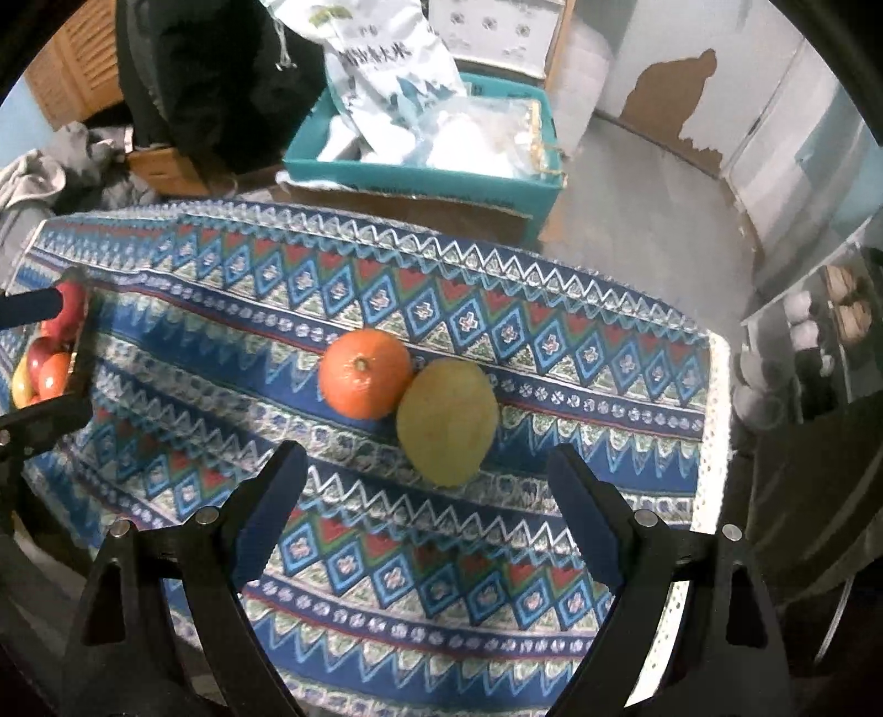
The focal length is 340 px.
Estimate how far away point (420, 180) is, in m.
0.362
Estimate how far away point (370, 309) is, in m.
0.272
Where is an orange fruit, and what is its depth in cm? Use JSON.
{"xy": [366, 372], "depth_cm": 20.9}
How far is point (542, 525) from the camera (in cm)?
22.2
